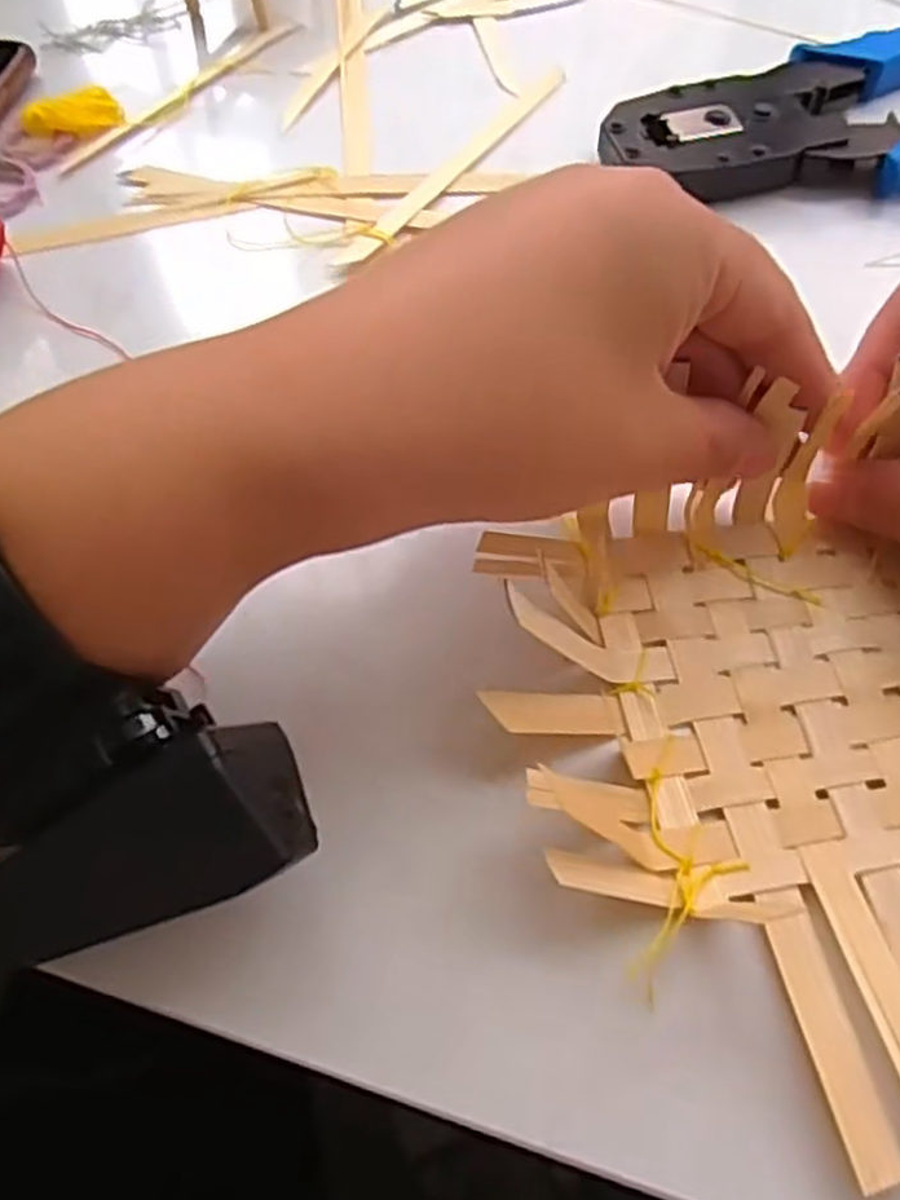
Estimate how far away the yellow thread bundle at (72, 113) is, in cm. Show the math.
Endpoints: (20, 129), (121, 104)
True span ≈ 4.1 cm
Apparent span = √((121 - 20)² + (129 - 104)²) = 104 px
Focal length ≈ 890 px
Distance from the camera = focal length · true span / apparent span = 890 · 4.1 / 104 = 35.1 cm
